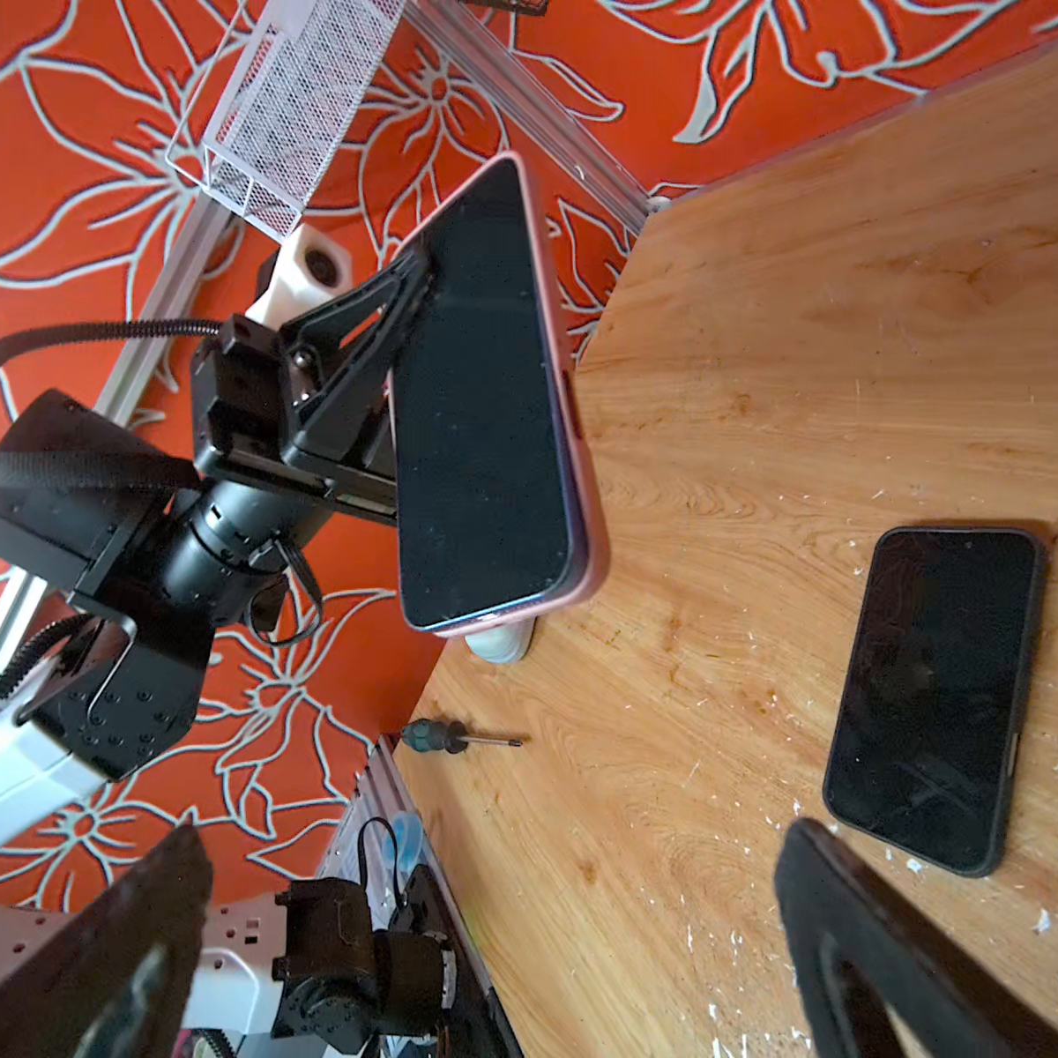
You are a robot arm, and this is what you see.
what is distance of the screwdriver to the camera 626 mm
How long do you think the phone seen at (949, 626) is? 151 mm
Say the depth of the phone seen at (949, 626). 295 mm
